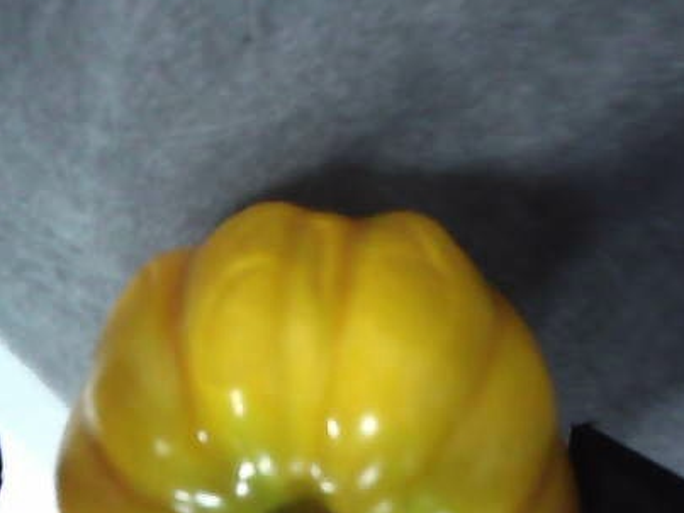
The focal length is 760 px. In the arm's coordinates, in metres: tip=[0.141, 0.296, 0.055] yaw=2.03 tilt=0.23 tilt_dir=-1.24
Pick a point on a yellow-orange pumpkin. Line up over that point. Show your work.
Yellow-orange pumpkin: at (321, 423)
Going straight down, the gripper lands at: (289, 453)
Error right in the picture ≈ 0.008 m
Error up in the picture ≈ 0.017 m
Picture right, in the arm's axes = (cos(yaw), sin(yaw)) = (cos(2.03), sin(2.03)) = (-0.443, 0.896)
Picture up, in the arm's axes = (-sin(yaw), cos(yaw)) = (-0.896, -0.443)
Move = error right · picture right + error up · picture up = 0.008 · (-0.443, 0.896) + 0.017 · (-0.896, -0.443) = (-0.019, 0.000) m
Target = tip + move = (0.141, 0.296) + (-0.019, 0.000) = (0.122, 0.296) m
Distance to move = √((-0.019)² + 0.000²) = 0.019 m
Lined up to begin with (within 0.02 m)? 0.019 < 0.02, so yes
